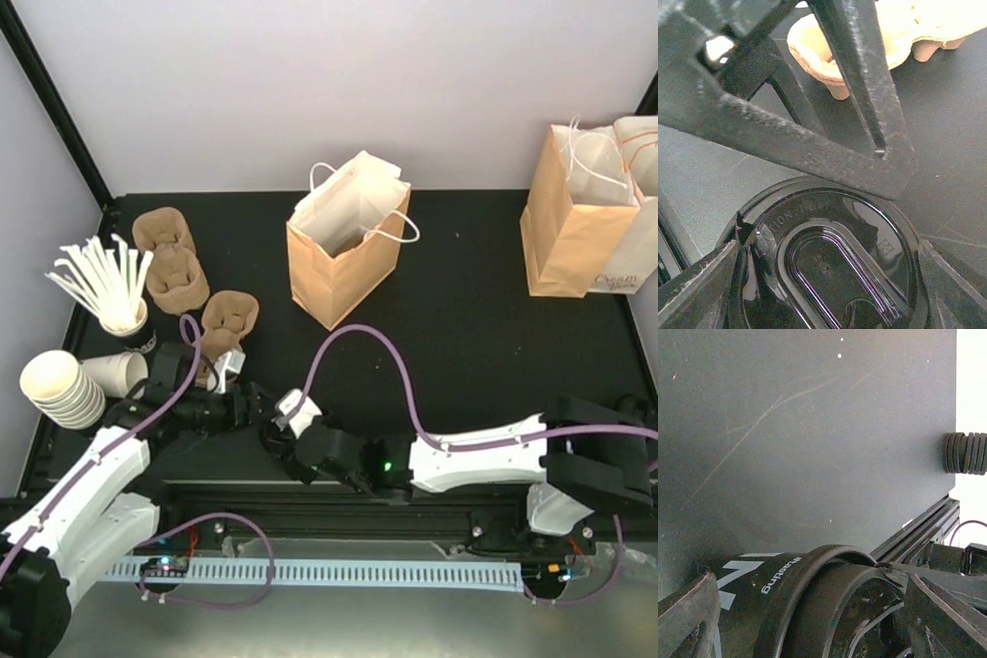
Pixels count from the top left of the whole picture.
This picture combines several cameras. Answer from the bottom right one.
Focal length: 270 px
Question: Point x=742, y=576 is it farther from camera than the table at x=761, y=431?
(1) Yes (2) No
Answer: 2

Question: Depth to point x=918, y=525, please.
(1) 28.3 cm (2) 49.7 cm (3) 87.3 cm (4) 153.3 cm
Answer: 2

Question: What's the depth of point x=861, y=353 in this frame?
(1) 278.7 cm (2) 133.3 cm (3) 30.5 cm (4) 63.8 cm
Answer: 3

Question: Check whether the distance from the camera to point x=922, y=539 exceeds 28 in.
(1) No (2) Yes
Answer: 1

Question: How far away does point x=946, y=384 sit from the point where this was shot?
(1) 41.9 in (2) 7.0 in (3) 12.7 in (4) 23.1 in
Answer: 4

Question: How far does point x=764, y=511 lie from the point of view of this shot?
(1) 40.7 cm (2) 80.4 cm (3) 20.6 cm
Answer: 3

